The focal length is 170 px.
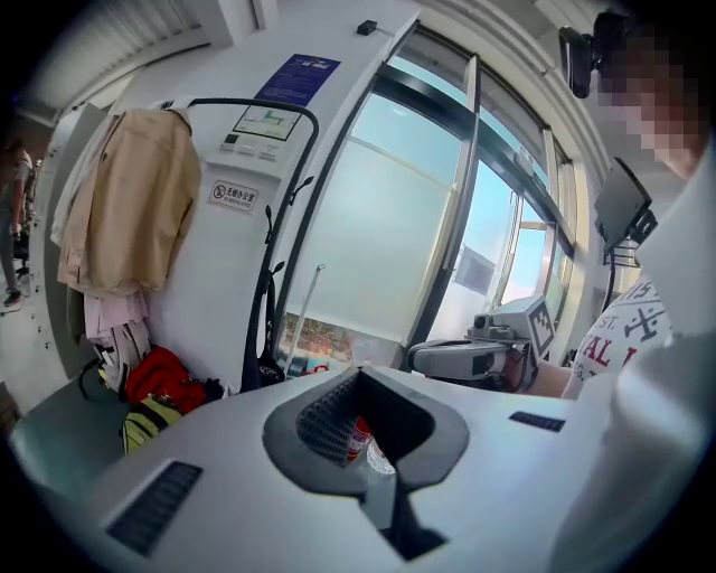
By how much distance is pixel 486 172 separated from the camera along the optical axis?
1152 millimetres

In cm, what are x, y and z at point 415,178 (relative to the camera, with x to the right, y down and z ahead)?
(41.6, -80.1, 109.1)

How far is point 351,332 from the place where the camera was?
1.268 meters

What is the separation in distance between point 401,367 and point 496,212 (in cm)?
162.8

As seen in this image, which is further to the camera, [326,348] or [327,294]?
[326,348]

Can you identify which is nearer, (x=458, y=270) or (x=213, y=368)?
(x=213, y=368)

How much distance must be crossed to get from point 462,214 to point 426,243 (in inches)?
14.62

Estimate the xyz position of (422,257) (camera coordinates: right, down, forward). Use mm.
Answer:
(462, -211, 1188)

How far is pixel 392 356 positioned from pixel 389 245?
889 millimetres

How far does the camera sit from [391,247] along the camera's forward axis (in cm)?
113.5

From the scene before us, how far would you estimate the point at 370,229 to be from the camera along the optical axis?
1.090 meters

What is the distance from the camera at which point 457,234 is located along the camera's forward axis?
109.2cm

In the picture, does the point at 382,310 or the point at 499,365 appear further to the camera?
the point at 382,310

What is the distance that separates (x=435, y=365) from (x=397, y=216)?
1.132 metres

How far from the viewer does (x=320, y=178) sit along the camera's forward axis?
885 millimetres

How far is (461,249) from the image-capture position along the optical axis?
1197 mm

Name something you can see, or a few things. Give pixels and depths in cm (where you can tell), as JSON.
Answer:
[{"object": "bag", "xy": [266, 355], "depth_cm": 59.4}, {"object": "beige jacket", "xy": [125, 212]}, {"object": "black coat rack", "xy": [276, 245]}]

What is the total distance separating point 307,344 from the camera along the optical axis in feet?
4.260
